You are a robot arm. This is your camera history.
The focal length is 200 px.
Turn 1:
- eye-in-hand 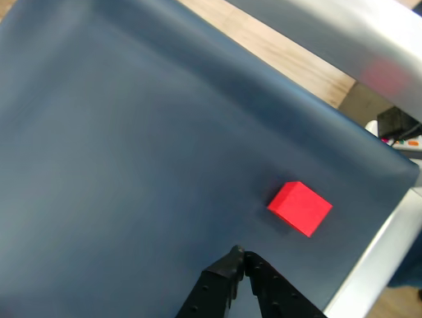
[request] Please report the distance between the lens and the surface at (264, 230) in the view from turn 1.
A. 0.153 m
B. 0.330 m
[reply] A.
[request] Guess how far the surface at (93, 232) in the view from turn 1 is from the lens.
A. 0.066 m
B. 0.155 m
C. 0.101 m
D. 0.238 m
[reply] B.
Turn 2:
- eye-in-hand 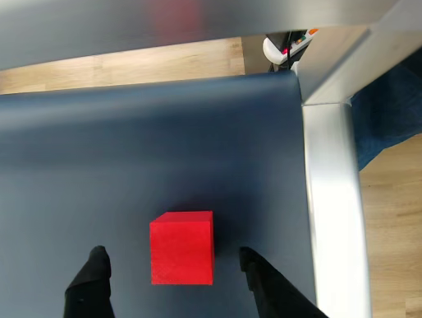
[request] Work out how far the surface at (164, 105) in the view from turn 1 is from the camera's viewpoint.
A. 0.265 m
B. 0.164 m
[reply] B.
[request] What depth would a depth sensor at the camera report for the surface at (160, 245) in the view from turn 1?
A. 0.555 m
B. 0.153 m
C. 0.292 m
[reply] B.
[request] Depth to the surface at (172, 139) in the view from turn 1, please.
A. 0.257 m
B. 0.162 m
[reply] B.
